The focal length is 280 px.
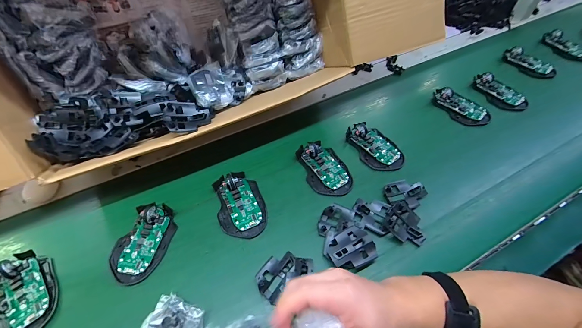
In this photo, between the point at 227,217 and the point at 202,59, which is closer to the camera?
the point at 227,217

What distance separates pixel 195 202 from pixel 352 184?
0.262 meters

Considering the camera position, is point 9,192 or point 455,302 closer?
point 455,302

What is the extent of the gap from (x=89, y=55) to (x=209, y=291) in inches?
15.13

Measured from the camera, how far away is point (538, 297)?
29.2 centimetres

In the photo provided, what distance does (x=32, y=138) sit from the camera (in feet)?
1.267

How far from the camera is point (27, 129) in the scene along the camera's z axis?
0.386 meters

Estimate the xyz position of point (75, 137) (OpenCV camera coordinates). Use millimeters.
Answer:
(-315, -38, 405)

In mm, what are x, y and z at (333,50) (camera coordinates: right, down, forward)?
(80, -213, 520)

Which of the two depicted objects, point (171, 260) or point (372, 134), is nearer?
point (171, 260)

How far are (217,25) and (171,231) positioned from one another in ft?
1.119

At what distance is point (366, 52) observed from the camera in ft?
1.561

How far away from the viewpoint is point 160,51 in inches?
16.77

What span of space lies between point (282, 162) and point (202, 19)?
0.302 metres

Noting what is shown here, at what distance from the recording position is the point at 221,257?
0.404 m

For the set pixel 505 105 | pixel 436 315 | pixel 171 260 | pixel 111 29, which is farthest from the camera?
pixel 505 105

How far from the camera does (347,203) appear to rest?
0.449 meters

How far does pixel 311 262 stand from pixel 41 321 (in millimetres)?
351

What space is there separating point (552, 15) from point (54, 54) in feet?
5.441

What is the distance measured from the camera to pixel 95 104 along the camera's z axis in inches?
16.42

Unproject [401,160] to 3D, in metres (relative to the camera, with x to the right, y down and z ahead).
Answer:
(0.197, -0.006, 0.493)

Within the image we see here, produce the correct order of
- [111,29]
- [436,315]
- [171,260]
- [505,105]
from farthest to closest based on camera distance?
[505,105], [111,29], [171,260], [436,315]

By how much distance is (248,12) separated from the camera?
0.485m
